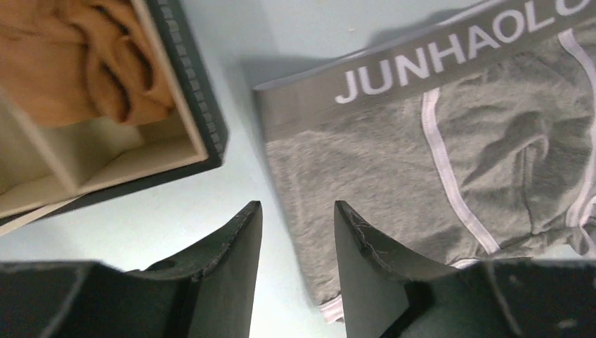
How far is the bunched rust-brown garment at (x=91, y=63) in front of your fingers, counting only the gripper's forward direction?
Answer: Around 0.022 m forward.
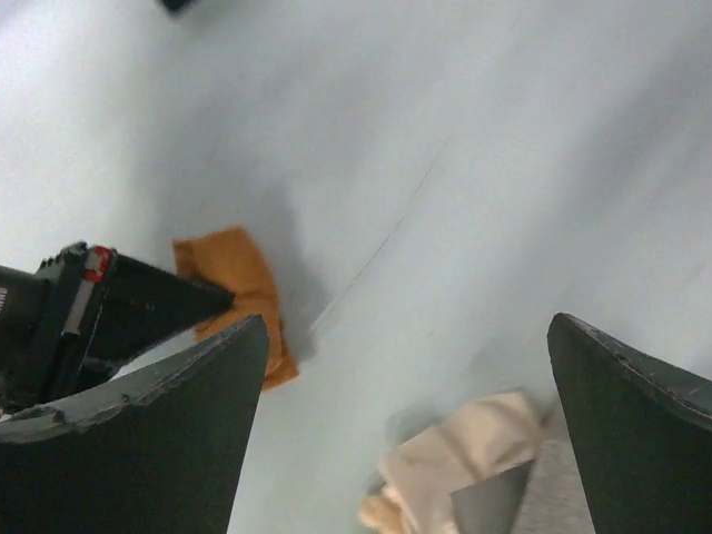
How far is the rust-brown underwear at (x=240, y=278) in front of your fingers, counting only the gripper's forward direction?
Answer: Around 0.125 m forward.
